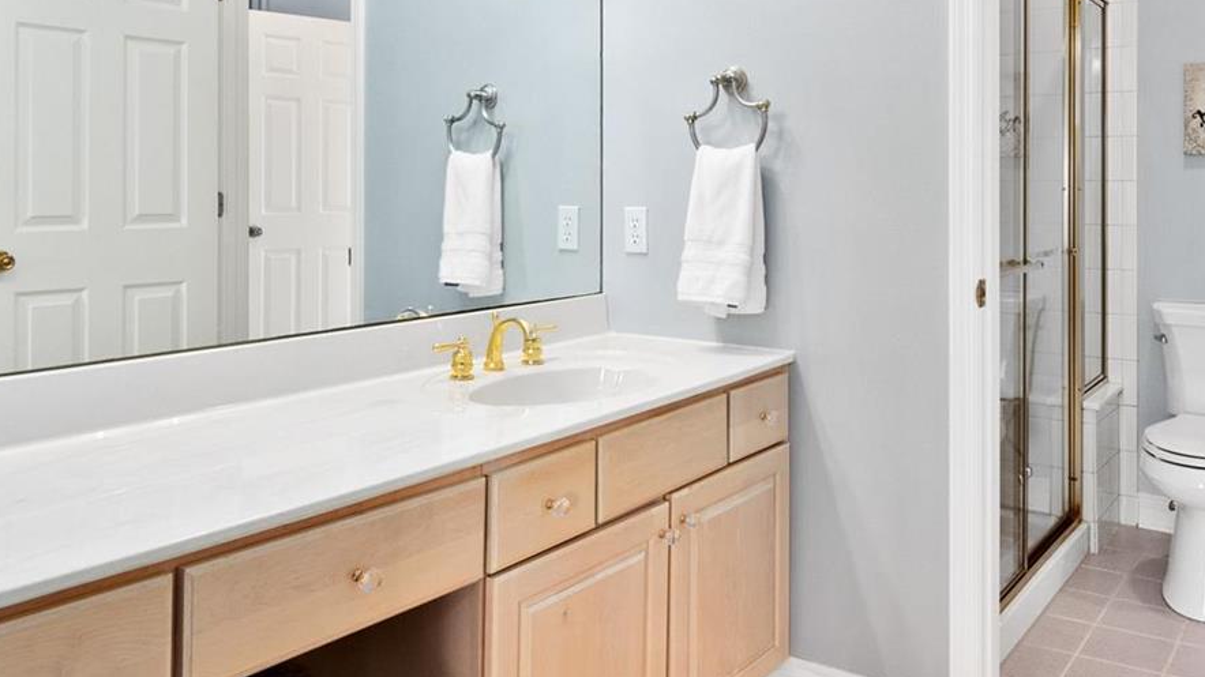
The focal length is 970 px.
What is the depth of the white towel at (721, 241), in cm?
220.1
